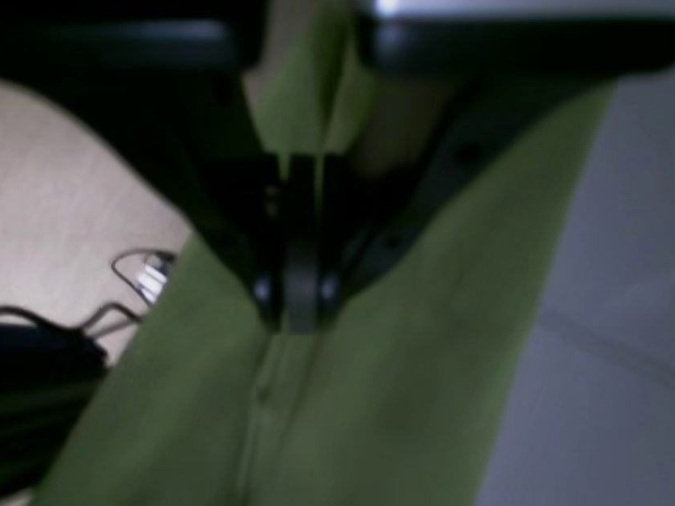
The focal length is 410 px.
How far back from the lens is the surface at column 552, row 150?
0.158 m

The surface at column 603, row 153 and the surface at column 457, row 342: which one is nearer to the camera?
the surface at column 457, row 342

Which is closer to where the photo was taken from, the surface at column 102, row 161 or the surface at column 409, row 414?
the surface at column 409, row 414

Work out how far the surface at column 400, row 325 is from the camera's viewpoint.
0.152 m

Is the camera more than 0.067 m away from the surface at column 428, row 271? Write 1 for yes and 0 for no.
1

How far is the surface at column 102, row 161 from the surface at column 552, row 150?
1.157 m

